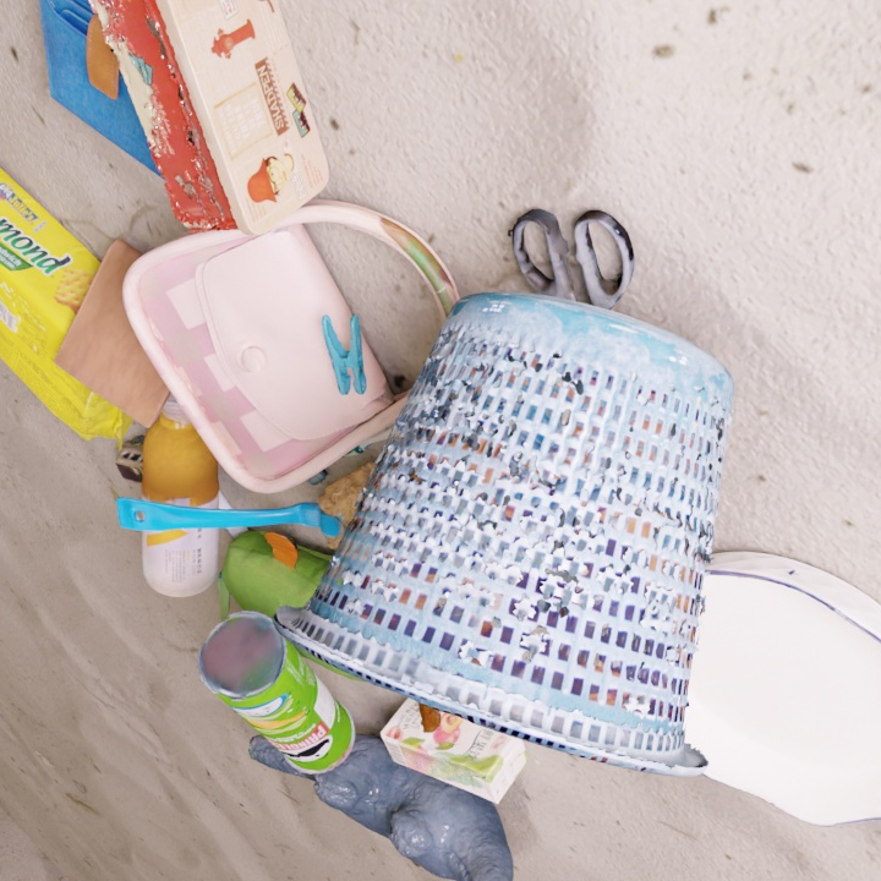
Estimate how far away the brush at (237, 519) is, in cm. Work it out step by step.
Edges: (117, 513), (372, 477)
True span across the view ≈ 19.4 cm
Span in pixels = √((372 - 117)² + (513 - 477)²) = 258 px
Focal length ≈ 1120 px
Distance = focal length · true span / span in pixels = 1120 · 19.4 / 258 = 84.2 cm
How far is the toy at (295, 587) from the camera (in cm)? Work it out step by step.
Edges: (219, 581), (441, 713)
True span across the view ≈ 21.9 cm
Span in pixels = √((441 - 219)² + (713 - 581)²) = 258 px
Distance = focal length · true span / span in pixels = 1120 · 21.9 / 258 = 95.1 cm
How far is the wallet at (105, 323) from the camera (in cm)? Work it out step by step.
Edges: (140, 252), (77, 380)
True span across the view ≈ 11.2 cm
Span in pixels = √((140 - 77)² + (380 - 252)²) = 143 px
Distance = focal length · true span / span in pixels = 1120 · 11.2 / 143 = 87.7 cm
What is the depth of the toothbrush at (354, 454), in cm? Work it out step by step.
Edges: (309, 485), (391, 429)
True span across the view ≈ 7.4 cm
Span in pixels = √((391 - 309)² + (485 - 429)²) = 99 px
Distance = focal length · true span / span in pixels = 1120 · 7.4 / 99 = 83.7 cm
